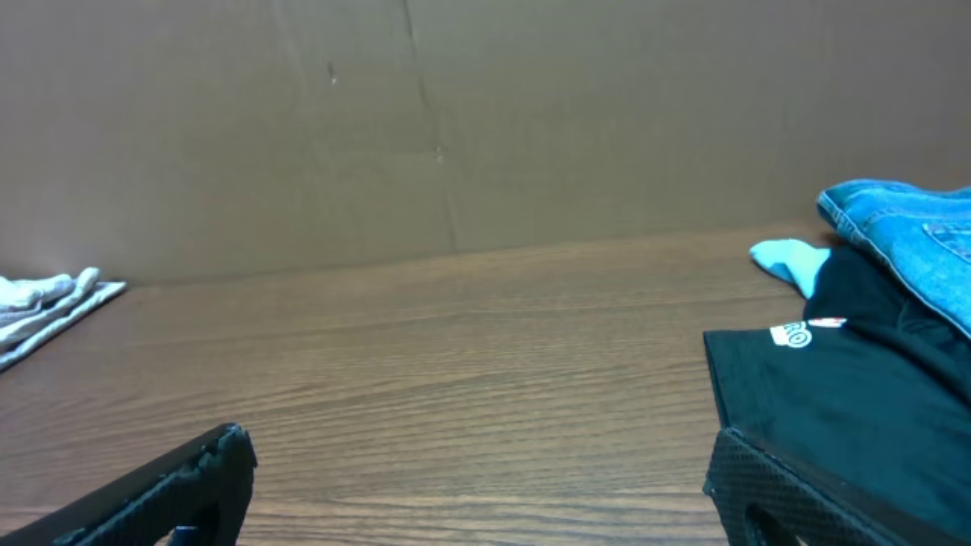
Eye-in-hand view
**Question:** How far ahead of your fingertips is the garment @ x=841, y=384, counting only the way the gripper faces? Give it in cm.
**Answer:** about 19.2 centimetres

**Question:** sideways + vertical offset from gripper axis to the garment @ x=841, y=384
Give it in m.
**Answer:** right: 0.236 metres, down: 0.130 metres

